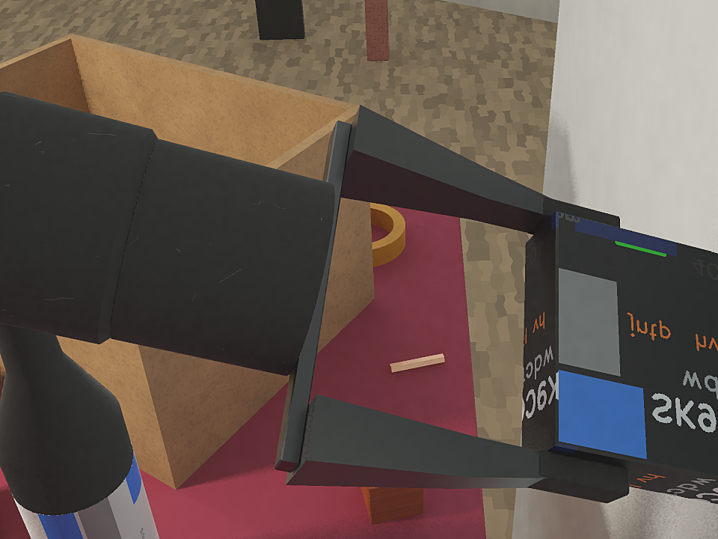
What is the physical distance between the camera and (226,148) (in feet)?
2.972

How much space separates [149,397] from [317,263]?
1.421 ft

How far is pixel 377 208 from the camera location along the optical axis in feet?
3.314

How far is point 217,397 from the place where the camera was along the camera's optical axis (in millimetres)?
724

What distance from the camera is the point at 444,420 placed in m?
0.764

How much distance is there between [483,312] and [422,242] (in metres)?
1.122

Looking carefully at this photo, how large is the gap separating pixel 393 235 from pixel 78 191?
72.7 cm

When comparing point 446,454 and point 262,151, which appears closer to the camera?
point 446,454

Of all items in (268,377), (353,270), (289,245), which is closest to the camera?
(289,245)

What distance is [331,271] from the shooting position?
81.9 cm

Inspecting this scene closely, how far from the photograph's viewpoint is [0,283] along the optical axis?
24.8 centimetres

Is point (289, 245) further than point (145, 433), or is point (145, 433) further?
point (145, 433)

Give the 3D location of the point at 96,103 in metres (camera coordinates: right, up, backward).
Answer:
(-0.305, 0.192, -0.997)

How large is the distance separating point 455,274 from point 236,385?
0.993 feet

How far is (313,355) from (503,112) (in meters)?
2.781

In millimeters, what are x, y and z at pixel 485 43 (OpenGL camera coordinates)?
(509, 906, -3456)

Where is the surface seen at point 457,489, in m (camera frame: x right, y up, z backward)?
(0.080, -0.179, -0.701)

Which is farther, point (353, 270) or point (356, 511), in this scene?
point (353, 270)

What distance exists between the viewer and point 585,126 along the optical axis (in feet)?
2.683

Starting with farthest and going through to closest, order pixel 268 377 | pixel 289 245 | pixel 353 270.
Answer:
pixel 353 270 → pixel 268 377 → pixel 289 245

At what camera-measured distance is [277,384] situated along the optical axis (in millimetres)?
798

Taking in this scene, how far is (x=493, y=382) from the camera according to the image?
1886mm

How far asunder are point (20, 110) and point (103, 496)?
0.326 metres
